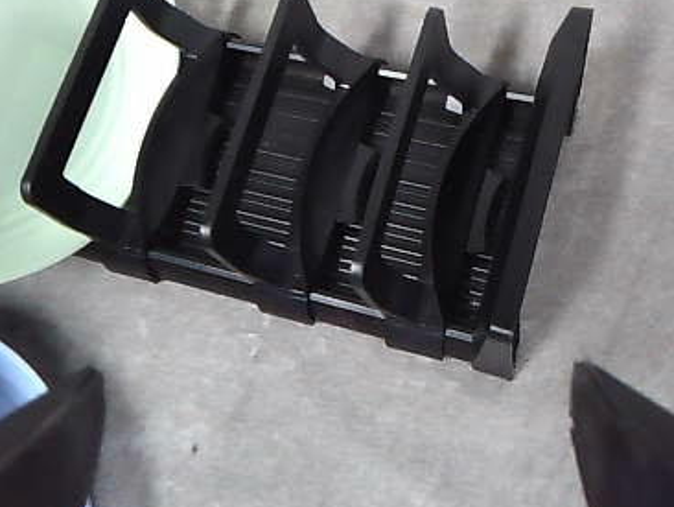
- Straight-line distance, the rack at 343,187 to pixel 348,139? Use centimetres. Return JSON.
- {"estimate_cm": 2.0}
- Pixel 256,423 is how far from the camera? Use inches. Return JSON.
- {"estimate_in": 13.3}
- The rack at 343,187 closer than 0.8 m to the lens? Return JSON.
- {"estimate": true}
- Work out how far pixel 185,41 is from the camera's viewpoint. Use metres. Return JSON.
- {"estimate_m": 0.354}
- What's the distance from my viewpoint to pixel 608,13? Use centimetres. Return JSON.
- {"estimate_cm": 35.8}
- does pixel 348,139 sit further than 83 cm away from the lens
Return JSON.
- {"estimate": false}
